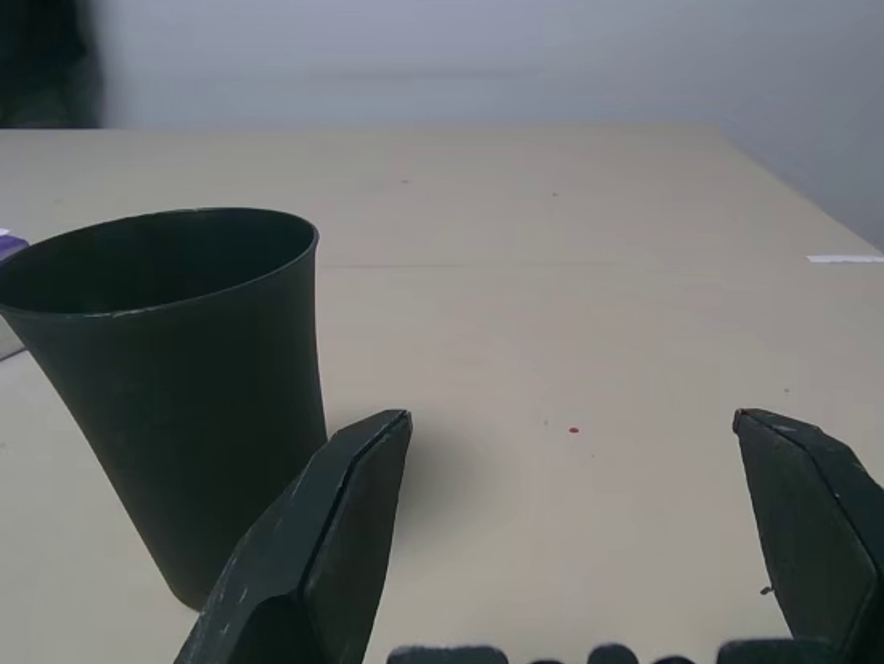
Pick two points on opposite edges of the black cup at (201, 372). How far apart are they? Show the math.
True span ≈ 7.0 cm
Endpoints: (90, 442), (313, 304)
Span in the image = √((313 - 90)² + (442 - 304)²) = 262 px
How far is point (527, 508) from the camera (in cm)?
25.2
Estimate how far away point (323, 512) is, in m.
0.088
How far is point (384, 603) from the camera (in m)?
0.214
